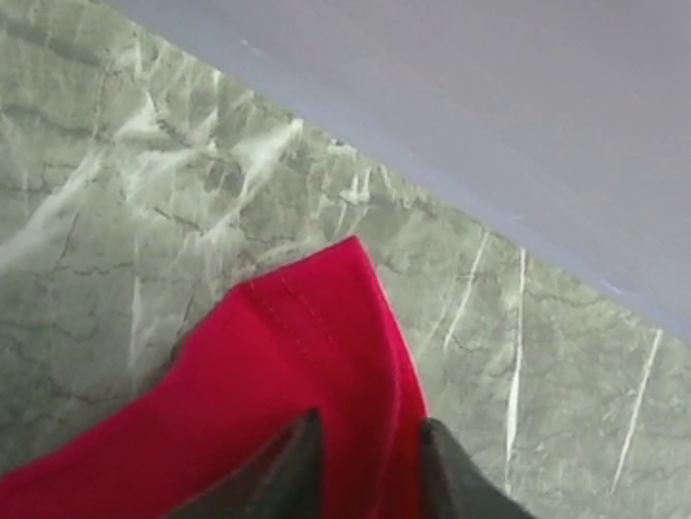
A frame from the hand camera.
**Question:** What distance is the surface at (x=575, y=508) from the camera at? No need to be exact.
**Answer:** About 23 cm.

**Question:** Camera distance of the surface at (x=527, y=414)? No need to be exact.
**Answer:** About 21 cm.

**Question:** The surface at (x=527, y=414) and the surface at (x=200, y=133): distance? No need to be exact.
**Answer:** About 12 cm.

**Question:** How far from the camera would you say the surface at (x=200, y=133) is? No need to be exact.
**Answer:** About 15 cm.

